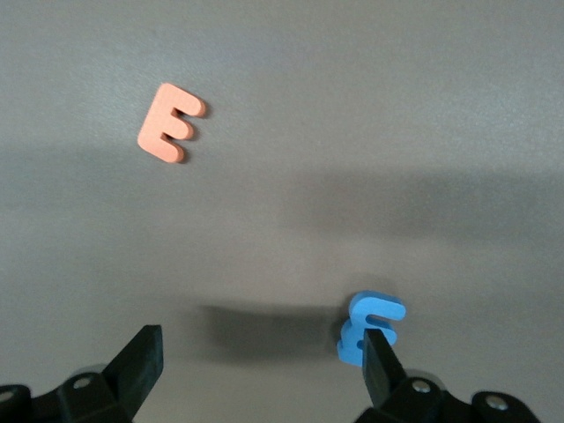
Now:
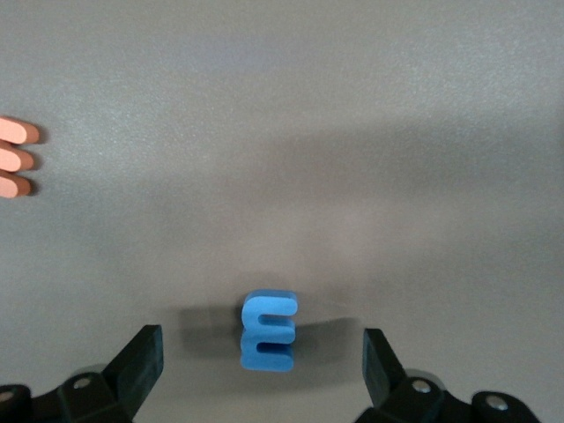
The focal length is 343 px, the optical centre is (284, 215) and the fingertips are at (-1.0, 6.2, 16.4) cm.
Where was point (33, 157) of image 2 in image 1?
[194, 129]
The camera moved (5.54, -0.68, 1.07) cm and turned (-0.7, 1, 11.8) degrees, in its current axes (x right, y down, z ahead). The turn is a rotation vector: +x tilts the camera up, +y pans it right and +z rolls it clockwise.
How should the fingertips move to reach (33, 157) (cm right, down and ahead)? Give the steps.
Match in image 1: (194, 129)
Lens distortion: small
Corrected for the turn = (194, 129) rotated by (0.7, -1, -11.8) degrees = (171, 145)
Shift in x = 171 - 33 = 138 px
Pixels from centre = 171 - 284 = -113 px
Depth = (focal length * move right - pixels from centre * move ahead) / shift = (343 * 5.54 - (-113) * 1.07) / 138 = (1900.22 - (-120.91)) / 138 = 2021.13 / 138 = 14.6 cm
Right of the camera = (x - centre x) * depth / focal length = (33 - 284) * 14.6 / 343 = -10.7 cm
Down from the camera = (y - centre y) * depth / focal length = (157 - 215) * 14.6 / 343 = -2.5 cm
Offset = (right, down, depth) - fingertips = (-10.7, -2.5, 14.6) - (-1.0, 6.2, 16.4) = (-9.7, -8.7, -1.8) cm
Between the fingers? no
